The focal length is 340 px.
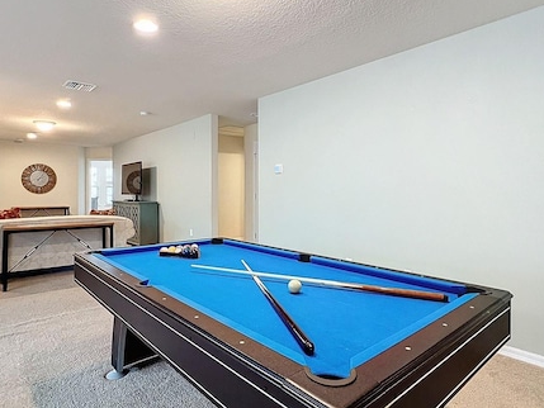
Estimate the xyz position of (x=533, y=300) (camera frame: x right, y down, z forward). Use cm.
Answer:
(172, 63, 235)

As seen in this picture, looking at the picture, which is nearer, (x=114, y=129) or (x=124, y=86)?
(x=124, y=86)

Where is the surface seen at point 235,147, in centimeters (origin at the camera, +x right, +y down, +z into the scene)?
(-81, -125, 738)

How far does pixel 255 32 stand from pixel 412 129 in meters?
1.52

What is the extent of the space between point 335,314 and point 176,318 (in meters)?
0.56

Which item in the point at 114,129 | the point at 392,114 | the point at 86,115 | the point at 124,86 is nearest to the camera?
the point at 392,114

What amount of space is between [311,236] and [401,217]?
109 centimetres

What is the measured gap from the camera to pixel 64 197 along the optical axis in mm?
8673

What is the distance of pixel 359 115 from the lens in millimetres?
3306

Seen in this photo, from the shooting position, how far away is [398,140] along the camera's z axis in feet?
9.83

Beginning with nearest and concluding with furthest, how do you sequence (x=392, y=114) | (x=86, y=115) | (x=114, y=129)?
(x=392, y=114) → (x=86, y=115) → (x=114, y=129)

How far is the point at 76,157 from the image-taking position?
8886 millimetres

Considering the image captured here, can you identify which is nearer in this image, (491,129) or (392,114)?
(491,129)

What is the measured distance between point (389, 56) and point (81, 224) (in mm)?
3928

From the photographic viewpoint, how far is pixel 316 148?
147 inches

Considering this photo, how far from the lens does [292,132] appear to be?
4.04m

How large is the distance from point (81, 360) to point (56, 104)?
3.76m

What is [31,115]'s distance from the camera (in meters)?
5.27

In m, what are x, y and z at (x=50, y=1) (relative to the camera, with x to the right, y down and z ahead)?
(-1.39, -1.27, 2.05)

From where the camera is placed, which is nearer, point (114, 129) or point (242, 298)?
point (242, 298)

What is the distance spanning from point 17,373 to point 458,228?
314 centimetres

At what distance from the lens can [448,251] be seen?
2.73 meters

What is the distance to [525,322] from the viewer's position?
7.85ft
